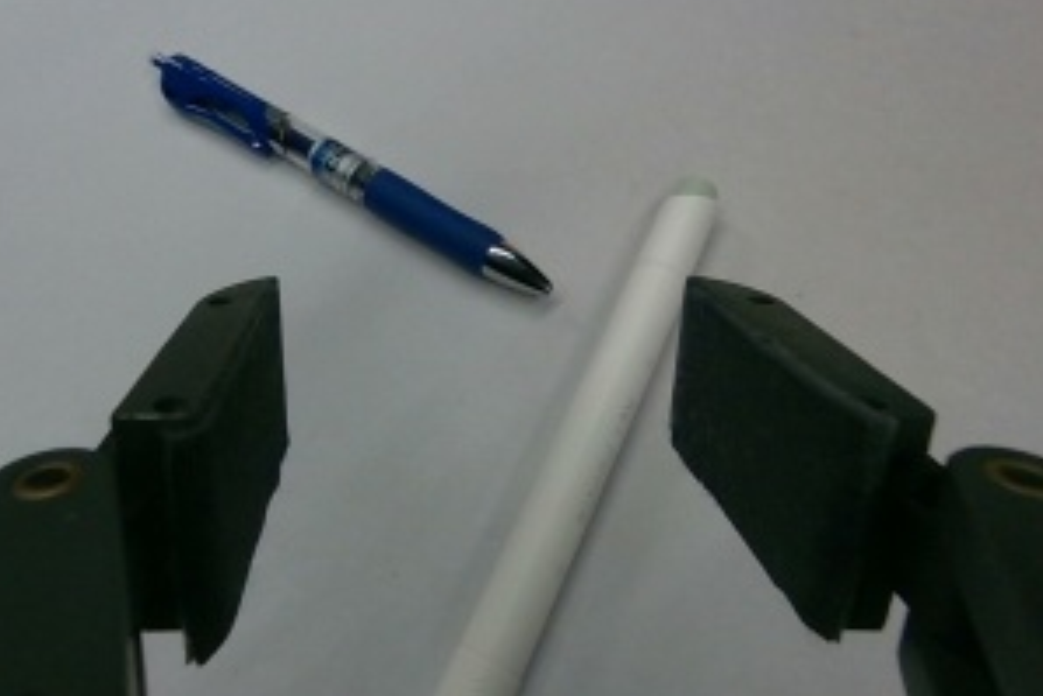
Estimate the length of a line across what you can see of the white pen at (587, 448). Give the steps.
Physical size ≈ 1.3 cm
Endpoints: (556, 434), (614, 460)
Size in pixels = √((614 − 556)² + (460 − 434)²) = 64 px
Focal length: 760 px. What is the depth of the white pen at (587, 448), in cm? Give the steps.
Distance from the camera = focal length × physical size ÷ size in pixels = 760 × 1.3 ÷ 64 = 15.4 cm
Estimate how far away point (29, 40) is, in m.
0.266
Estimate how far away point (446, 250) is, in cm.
18.9
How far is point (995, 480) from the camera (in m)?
0.065
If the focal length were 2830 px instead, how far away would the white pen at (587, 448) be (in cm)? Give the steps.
Distance from the camera = focal length × physical size ÷ size in pixels = 2830 × 1.3 ÷ 64 = 57.5 cm
